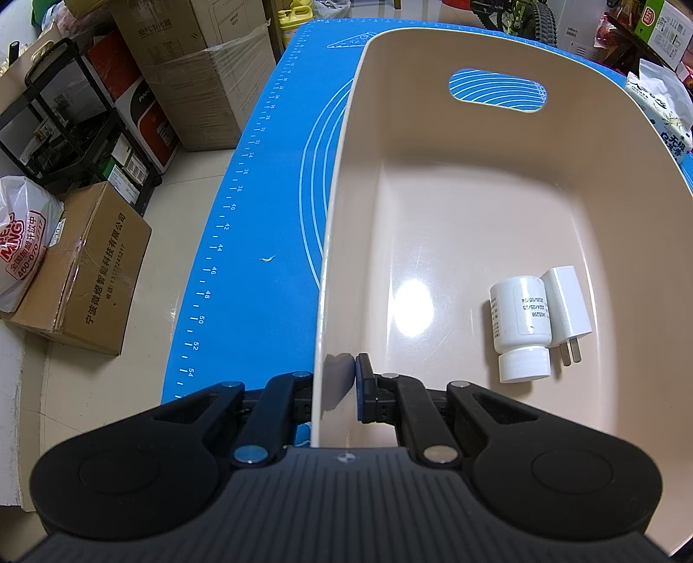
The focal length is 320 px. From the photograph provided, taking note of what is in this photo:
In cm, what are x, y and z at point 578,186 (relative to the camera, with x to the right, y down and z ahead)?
(20.4, -8.5, 22.3)

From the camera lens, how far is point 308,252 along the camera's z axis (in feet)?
0.75

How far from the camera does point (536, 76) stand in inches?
6.78

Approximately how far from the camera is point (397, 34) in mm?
161

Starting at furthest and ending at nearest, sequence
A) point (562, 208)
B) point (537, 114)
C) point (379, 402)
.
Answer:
point (562, 208), point (537, 114), point (379, 402)

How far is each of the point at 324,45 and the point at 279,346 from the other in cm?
40.6

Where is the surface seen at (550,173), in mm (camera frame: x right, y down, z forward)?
(181, -97, 237)

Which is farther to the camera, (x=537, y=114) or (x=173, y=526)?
(x=537, y=114)

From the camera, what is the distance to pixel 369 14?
52.67 inches

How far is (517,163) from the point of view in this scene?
0.24 metres

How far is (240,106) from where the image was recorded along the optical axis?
2.626 feet

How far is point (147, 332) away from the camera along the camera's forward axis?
2.281 ft

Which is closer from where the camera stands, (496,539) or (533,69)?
(496,539)

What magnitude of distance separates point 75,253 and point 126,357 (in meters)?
0.30

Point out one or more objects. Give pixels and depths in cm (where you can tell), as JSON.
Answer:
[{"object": "white bottle", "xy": [519, 322], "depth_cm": 16.4}, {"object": "white plug adapter", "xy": [568, 308], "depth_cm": 16.2}, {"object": "black rack", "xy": [65, 130]}, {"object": "beige bin", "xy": [342, 208]}]

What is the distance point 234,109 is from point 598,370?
961mm

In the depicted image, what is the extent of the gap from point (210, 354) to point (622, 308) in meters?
0.30

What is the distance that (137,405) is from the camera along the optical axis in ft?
2.04
